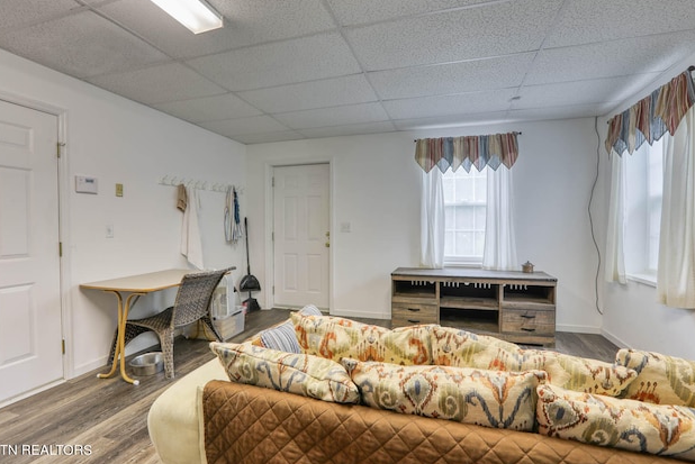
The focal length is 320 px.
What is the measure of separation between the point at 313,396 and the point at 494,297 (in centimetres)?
300

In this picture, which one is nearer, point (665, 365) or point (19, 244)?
point (665, 365)

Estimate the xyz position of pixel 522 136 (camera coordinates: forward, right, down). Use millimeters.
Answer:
(3599, 1992, -1090)

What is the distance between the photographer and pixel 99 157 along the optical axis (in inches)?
105

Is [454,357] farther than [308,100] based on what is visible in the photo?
No

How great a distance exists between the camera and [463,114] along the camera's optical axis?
335 centimetres

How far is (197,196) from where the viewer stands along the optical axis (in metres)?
3.64

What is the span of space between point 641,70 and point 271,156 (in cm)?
389

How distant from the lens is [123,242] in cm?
286

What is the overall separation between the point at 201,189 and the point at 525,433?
12.4 feet

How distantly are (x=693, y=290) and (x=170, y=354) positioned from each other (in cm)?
380

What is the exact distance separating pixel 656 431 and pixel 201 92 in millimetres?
3337

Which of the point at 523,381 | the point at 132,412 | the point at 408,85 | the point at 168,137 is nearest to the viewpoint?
the point at 523,381

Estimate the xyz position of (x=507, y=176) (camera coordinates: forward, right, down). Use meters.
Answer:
(3.54, 1.79, -0.62)

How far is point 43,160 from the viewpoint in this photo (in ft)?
7.60

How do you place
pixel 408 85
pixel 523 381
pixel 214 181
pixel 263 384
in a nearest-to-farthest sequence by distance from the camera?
1. pixel 523 381
2. pixel 263 384
3. pixel 408 85
4. pixel 214 181

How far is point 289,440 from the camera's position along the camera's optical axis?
100 centimetres

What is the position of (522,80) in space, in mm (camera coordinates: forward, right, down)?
(2563, 1419, -1233)

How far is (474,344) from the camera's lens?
3.80 ft

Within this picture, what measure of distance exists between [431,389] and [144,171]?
10.7 feet

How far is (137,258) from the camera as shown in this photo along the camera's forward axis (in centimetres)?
299

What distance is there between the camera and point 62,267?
242cm

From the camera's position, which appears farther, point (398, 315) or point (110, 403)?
point (398, 315)
